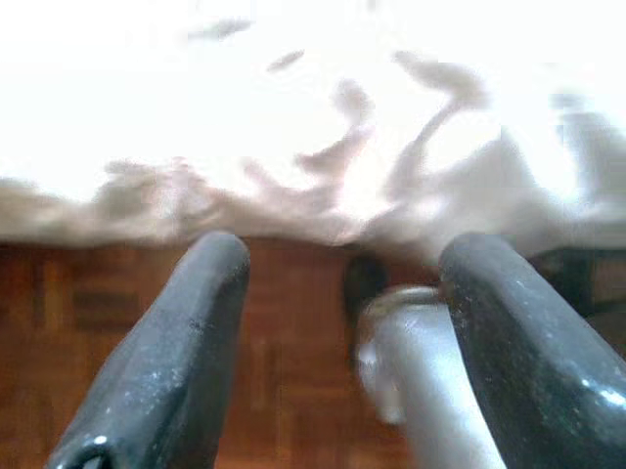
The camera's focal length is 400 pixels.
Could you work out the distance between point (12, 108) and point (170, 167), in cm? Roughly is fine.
7 centimetres.

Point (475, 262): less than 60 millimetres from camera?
Nope.

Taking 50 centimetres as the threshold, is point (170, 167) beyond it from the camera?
Nope.

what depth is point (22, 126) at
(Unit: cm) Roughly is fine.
18 centimetres.

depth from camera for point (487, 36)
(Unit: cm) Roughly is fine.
19 centimetres.

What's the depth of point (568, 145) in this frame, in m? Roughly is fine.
0.20 metres.

